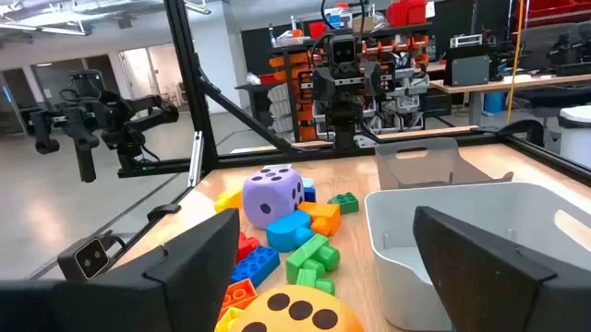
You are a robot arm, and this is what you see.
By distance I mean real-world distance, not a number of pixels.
est. distance point x=354, y=13 to point x=404, y=266:
2.55 m
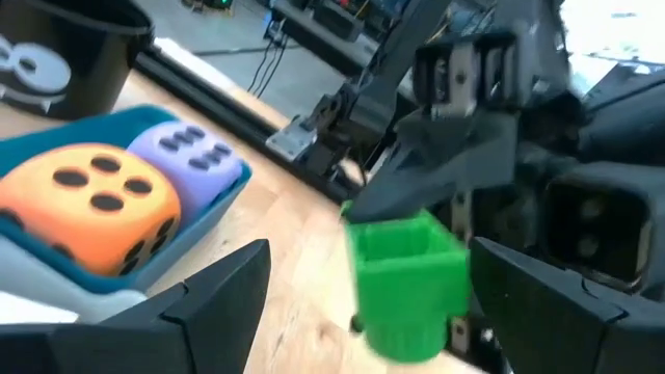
est. distance point x=589, y=28 to point x=384, y=53:
4.59 m
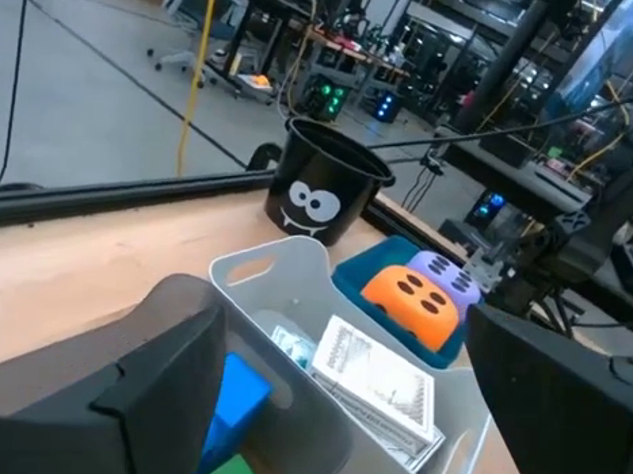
est. distance point x=385, y=60 to point x=202, y=96:
2.00 m
